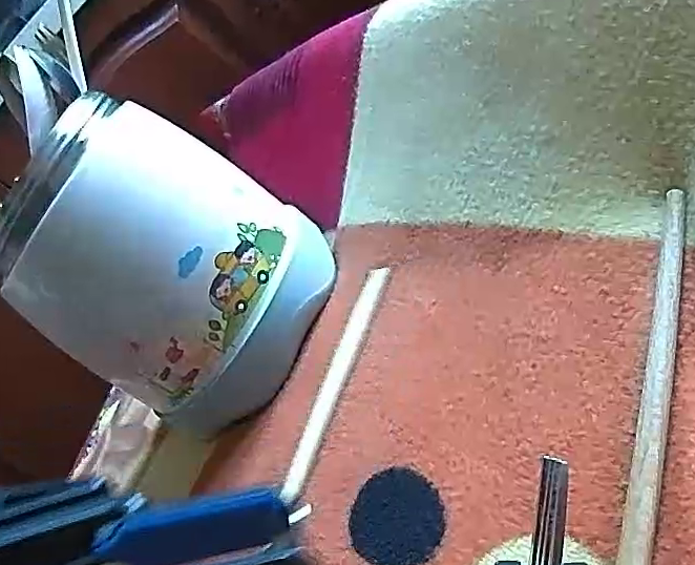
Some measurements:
distance between point (514, 329) and point (304, 273) (millimetres) = 108
3D distance between point (372, 237) and point (662, 418) (millimetres) = 152
camera range to point (662, 418) (millimetres) = 115
point (304, 273) distance from lens (millimetres) = 254
nearer the camera, point (514, 329) or point (226, 420) = point (514, 329)
depth to point (48, 104) (millimetres) = 212
3D distance between point (226, 420) and point (409, 172) (millimetres) = 118
